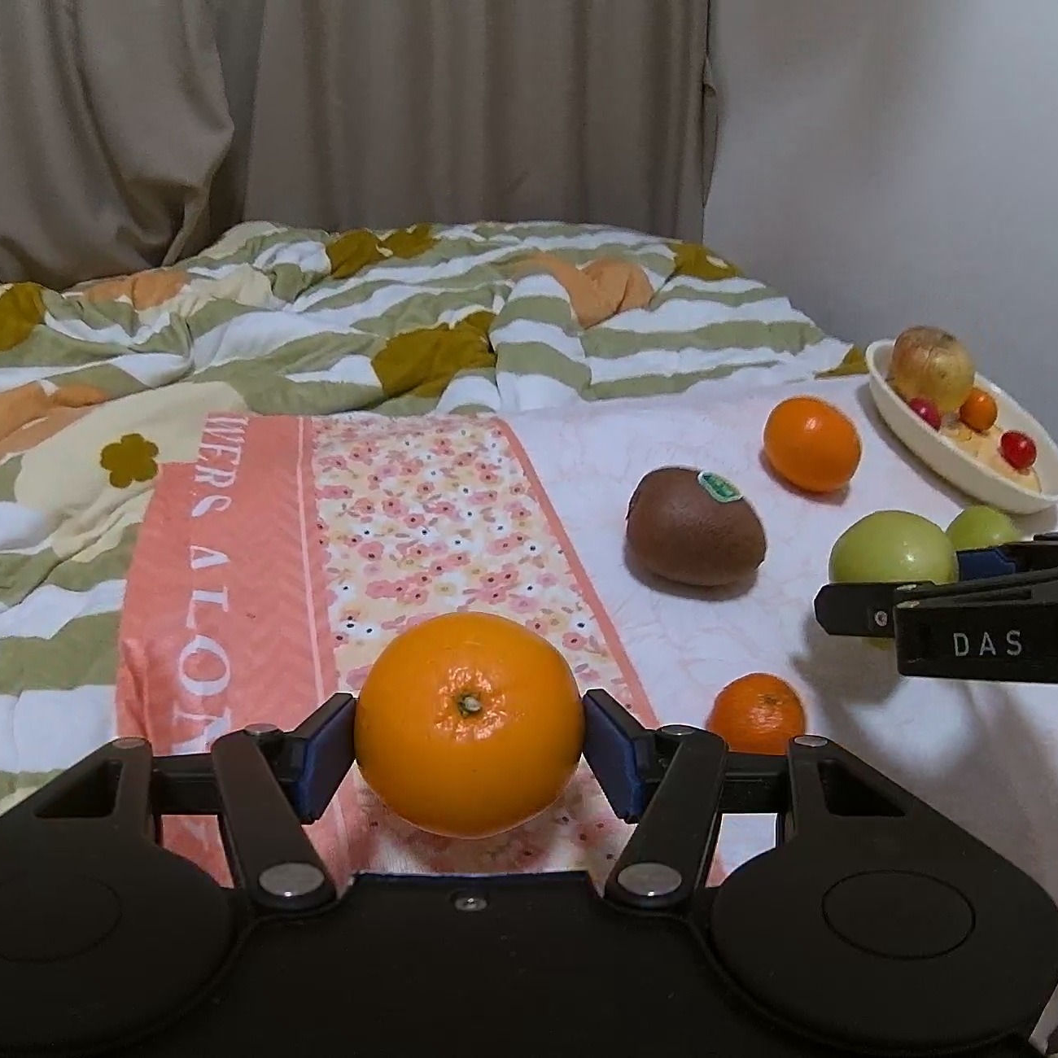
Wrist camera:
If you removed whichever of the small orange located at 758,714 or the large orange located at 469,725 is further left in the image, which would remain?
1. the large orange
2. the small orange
2
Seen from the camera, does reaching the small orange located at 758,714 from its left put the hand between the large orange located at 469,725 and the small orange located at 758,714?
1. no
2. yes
2
